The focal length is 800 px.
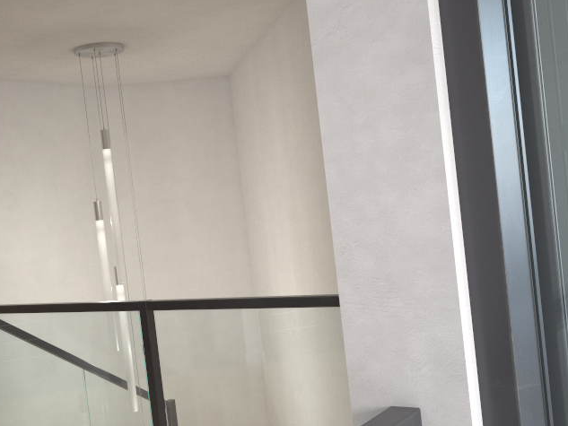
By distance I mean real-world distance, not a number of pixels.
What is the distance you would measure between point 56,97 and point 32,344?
3015mm

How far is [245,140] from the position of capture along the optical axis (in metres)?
7.27

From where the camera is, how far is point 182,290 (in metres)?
7.62

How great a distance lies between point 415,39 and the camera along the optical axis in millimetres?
1202

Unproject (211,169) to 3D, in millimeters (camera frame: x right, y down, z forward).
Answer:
(-706, -417, 7694)

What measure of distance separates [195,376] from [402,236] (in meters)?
2.92

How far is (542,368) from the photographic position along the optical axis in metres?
1.31

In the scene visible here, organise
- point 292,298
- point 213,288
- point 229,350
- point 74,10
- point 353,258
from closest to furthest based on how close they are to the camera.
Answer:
1. point 353,258
2. point 292,298
3. point 229,350
4. point 74,10
5. point 213,288

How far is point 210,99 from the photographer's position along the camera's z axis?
7699mm

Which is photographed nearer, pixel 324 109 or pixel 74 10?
pixel 324 109

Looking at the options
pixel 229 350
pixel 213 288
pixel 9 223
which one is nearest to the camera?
pixel 229 350

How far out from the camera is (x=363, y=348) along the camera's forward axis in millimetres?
1284

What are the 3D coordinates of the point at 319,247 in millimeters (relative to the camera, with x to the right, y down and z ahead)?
(230, 221, 5166)

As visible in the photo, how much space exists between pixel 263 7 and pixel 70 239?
2939 millimetres

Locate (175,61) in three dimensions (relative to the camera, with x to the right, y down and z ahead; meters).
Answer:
(-0.91, -1.27, 6.66)

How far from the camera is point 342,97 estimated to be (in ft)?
4.17

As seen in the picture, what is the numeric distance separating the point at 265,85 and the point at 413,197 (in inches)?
200

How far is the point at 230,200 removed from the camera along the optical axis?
773 centimetres

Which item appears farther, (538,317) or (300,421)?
(300,421)

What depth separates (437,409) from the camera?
1224mm

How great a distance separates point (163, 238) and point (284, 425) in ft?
13.5

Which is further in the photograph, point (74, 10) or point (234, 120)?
point (234, 120)

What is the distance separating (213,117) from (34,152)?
1801 millimetres
